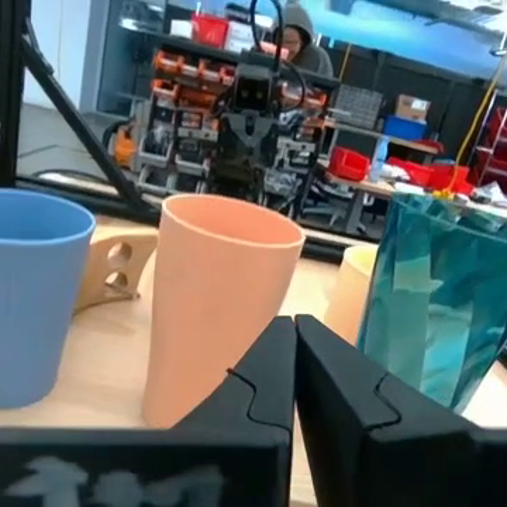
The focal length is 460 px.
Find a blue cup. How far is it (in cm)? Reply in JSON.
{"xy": [9, 335], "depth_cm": 23.0}
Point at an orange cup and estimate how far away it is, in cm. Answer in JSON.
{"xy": [231, 244], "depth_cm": 20.5}
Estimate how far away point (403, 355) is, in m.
0.243
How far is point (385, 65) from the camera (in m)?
4.062
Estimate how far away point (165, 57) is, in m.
2.184
